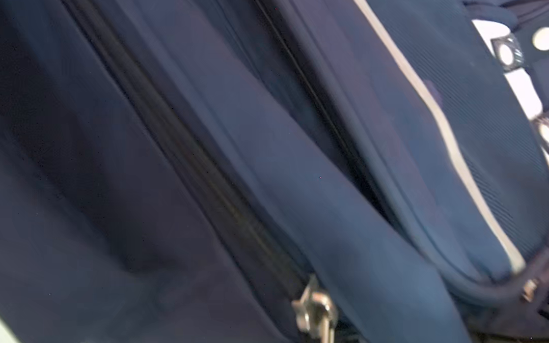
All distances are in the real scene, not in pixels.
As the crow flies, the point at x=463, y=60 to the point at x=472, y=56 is 0.3 in.
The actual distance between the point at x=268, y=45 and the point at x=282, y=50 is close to 0.2 in.
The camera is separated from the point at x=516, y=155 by 5.8 in.
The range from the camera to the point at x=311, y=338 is 3.4 in.
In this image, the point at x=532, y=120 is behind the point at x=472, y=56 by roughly 1.0 in.
